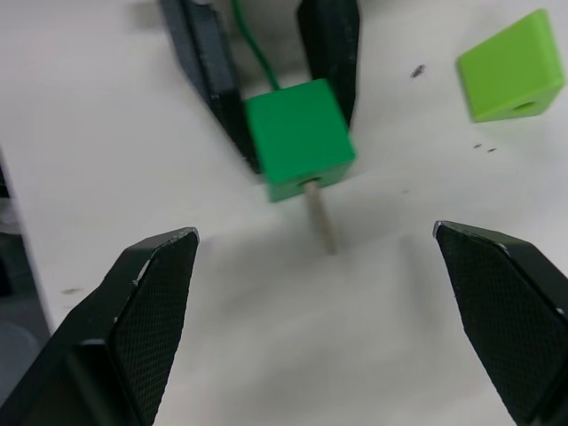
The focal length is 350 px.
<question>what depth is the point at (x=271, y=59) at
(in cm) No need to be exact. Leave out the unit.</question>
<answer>13</answer>
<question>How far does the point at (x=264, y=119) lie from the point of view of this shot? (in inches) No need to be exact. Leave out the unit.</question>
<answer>4</answer>
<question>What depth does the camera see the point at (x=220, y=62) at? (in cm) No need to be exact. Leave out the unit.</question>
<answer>10</answer>
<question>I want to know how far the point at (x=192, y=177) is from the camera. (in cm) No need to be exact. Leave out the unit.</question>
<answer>13</answer>
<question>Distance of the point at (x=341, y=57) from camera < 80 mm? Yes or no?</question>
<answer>No.</answer>
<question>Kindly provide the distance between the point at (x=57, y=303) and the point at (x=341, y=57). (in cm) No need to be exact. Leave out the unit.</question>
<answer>12</answer>
